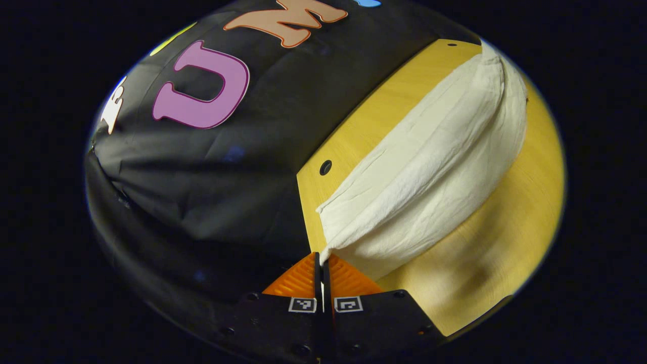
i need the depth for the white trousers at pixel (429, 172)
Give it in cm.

Estimated at 11.7 cm.

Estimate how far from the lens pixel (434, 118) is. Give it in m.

Maybe 0.234 m.

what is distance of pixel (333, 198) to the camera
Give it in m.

Estimated at 0.381 m.

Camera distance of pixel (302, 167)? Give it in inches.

I'd say 23.4 in.

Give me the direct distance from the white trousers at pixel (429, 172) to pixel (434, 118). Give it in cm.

Around 21.7 cm.

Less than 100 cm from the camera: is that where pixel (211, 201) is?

yep

